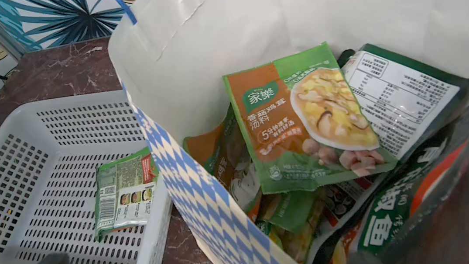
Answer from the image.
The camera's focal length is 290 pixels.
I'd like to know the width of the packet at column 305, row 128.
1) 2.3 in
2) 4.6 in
2
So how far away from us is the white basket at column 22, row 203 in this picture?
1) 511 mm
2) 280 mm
1
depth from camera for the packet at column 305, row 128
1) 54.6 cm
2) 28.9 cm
2
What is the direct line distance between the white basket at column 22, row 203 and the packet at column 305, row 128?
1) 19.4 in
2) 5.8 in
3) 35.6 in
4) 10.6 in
1
